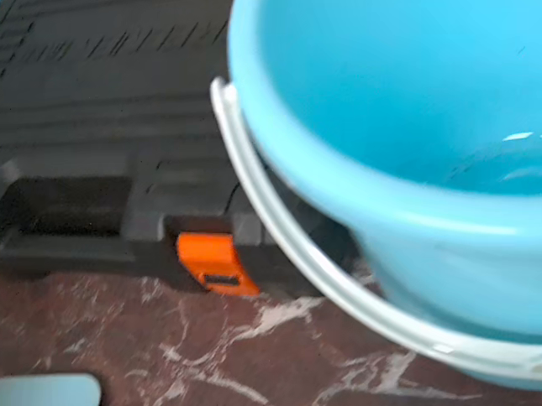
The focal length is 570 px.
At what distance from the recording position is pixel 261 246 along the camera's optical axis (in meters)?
0.304

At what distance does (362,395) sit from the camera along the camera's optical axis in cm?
30.7

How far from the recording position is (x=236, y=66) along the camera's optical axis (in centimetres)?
20.3

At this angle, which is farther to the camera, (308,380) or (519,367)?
(308,380)

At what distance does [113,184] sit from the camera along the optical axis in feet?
1.257

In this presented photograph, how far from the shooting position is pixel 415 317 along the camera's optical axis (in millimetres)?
197

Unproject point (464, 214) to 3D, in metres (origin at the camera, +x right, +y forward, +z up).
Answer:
(0.047, 0.137, -0.003)

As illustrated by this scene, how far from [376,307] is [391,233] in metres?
0.054

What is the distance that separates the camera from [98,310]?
1.355 feet

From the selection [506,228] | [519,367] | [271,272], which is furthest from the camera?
[271,272]

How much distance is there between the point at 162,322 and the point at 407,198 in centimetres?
27.7

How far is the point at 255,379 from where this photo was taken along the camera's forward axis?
1.102 feet

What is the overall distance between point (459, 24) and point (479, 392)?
0.602 ft

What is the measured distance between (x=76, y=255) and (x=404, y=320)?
0.254 meters

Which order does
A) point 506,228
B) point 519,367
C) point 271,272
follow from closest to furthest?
point 506,228 → point 519,367 → point 271,272

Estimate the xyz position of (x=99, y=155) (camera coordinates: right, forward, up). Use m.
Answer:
(-0.109, 0.379, 0.026)

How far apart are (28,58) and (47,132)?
0.101 m

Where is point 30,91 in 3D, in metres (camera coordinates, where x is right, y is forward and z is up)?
(-0.180, 0.456, 0.075)

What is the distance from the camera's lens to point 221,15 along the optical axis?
422 mm

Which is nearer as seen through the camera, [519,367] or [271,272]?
[519,367]

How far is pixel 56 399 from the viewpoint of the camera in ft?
1.204

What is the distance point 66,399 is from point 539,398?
11.34 inches
